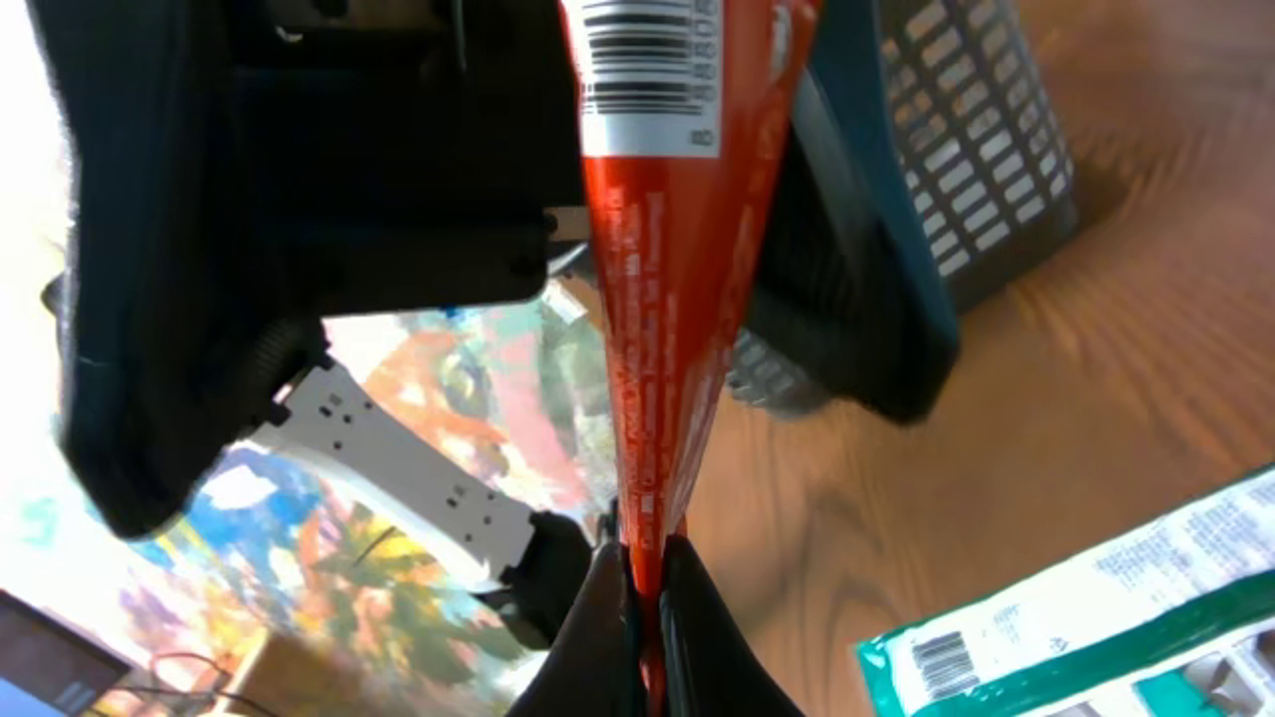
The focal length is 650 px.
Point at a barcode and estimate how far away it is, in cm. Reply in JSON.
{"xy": [941, 656], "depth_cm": 36.7}
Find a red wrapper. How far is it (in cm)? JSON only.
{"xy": [688, 62], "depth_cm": 6.5}
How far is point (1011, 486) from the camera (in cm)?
42.4
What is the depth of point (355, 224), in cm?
12.4
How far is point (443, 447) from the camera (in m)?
1.19
